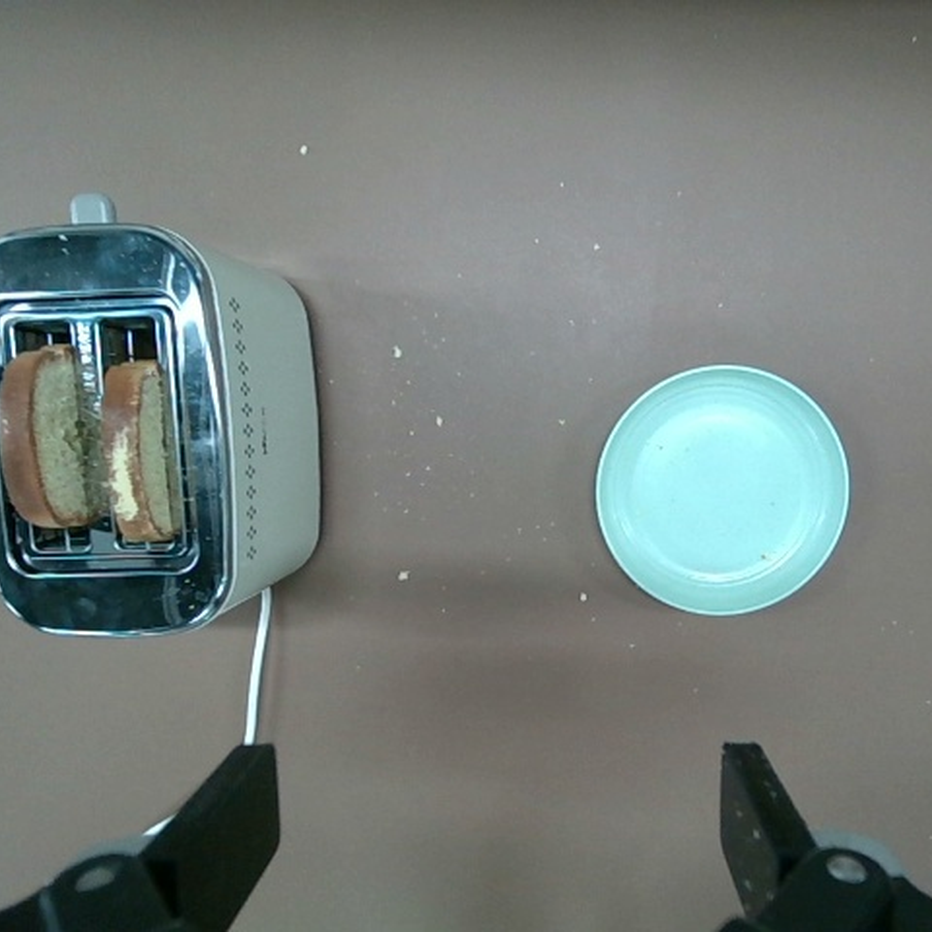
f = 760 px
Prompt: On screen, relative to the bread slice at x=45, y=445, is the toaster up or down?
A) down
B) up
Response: B

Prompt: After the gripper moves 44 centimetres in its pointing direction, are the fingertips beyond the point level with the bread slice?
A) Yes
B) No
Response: A

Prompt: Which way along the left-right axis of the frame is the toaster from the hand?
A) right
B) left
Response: B

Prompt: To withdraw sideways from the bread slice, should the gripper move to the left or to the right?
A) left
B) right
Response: B

